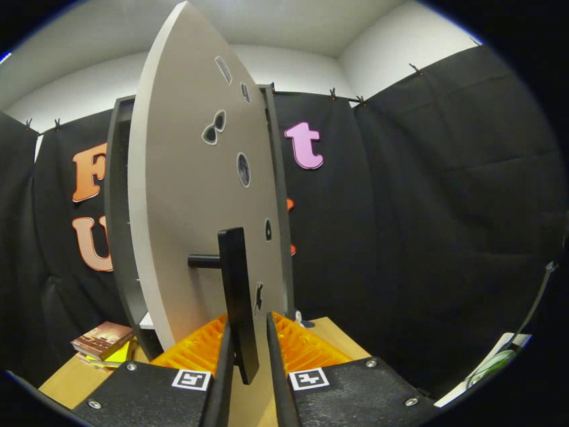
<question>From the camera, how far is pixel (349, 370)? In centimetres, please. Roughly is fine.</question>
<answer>6 cm</answer>
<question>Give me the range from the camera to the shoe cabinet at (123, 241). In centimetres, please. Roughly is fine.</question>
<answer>39 cm</answer>
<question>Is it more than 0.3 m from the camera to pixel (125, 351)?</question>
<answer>Yes</answer>
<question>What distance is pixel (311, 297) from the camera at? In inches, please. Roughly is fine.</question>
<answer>39 in</answer>
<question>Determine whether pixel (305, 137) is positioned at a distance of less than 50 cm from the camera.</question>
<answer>No</answer>
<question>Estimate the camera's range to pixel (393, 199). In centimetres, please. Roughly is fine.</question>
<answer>100 cm</answer>
